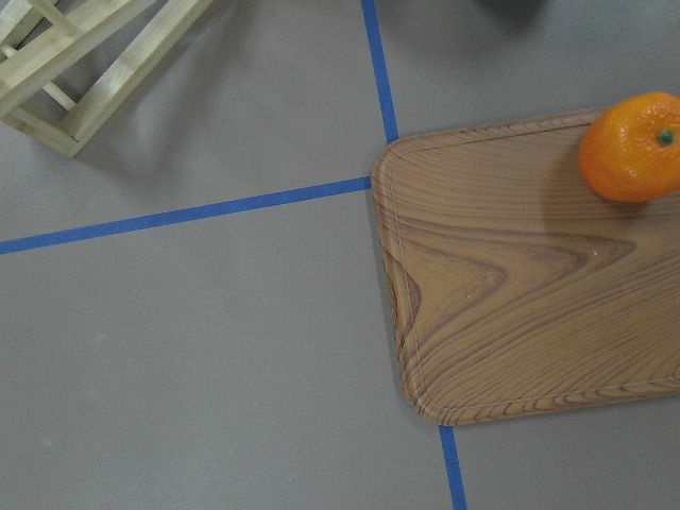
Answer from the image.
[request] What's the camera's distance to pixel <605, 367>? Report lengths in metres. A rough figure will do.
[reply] 0.35 m
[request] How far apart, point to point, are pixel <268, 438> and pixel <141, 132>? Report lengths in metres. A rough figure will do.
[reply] 0.26 m
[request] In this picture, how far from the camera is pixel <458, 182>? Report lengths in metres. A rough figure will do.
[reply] 0.37 m
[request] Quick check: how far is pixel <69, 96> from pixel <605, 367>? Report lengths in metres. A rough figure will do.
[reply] 0.46 m
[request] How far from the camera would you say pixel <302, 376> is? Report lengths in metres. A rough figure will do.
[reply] 0.37 m
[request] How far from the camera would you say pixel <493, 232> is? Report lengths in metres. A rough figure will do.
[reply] 0.36 m
